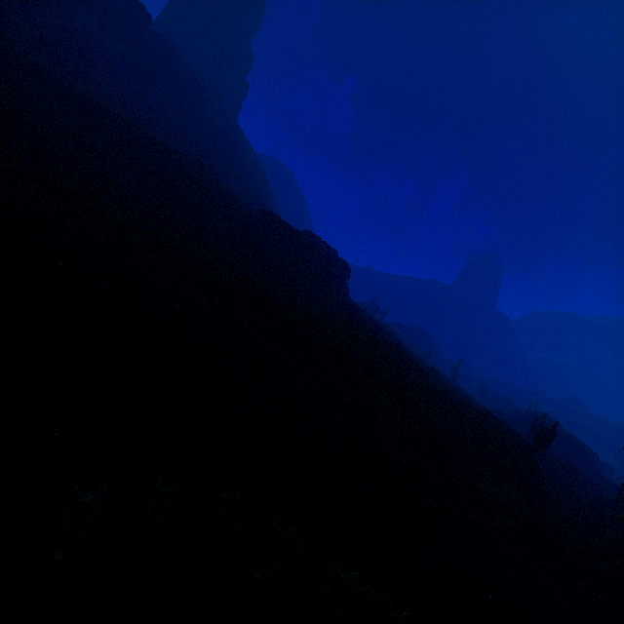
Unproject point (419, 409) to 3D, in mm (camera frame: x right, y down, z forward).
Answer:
(5984, 5388, 17328)

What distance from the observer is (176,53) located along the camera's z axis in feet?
143

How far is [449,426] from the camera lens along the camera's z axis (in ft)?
59.6

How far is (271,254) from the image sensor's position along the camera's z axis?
91.7ft

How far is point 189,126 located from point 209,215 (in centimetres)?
2563

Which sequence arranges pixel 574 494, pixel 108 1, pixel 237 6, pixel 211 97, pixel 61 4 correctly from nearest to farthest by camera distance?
1. pixel 574 494
2. pixel 61 4
3. pixel 108 1
4. pixel 211 97
5. pixel 237 6

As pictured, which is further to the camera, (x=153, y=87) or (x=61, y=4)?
(x=153, y=87)

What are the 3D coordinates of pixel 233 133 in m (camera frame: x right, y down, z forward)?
(-13.55, -30.89, 53.88)

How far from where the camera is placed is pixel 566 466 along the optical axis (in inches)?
1216

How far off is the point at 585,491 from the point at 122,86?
6289 centimetres

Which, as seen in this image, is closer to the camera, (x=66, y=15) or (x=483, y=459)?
(x=483, y=459)

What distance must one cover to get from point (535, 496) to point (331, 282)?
89.3ft

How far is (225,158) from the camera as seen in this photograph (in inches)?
1887

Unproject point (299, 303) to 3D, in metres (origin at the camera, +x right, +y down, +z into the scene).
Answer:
(-0.97, -0.66, 24.83)

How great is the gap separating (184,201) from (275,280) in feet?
30.0

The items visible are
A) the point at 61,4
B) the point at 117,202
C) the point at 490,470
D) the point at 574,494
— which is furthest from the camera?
the point at 61,4

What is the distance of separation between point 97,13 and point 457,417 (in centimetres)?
5244

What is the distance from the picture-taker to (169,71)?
1650 inches

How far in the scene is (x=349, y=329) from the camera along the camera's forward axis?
80.9 ft

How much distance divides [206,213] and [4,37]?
15.7 m

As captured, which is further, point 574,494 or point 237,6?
point 237,6

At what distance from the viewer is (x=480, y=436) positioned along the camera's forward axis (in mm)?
19031

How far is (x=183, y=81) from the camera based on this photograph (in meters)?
43.7
